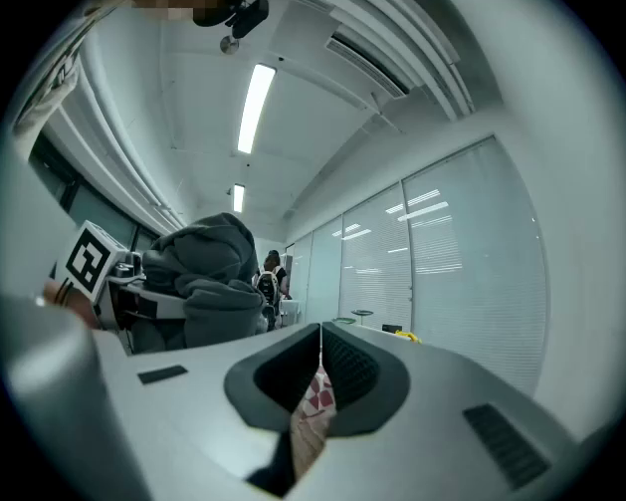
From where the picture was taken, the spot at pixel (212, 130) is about 1.83 metres away.
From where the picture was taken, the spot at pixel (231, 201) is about 4.01 metres away.
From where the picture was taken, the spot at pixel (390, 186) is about 1.59 metres away.
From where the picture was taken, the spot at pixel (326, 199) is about 2.94 metres away.
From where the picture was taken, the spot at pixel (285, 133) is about 2.01 metres away.
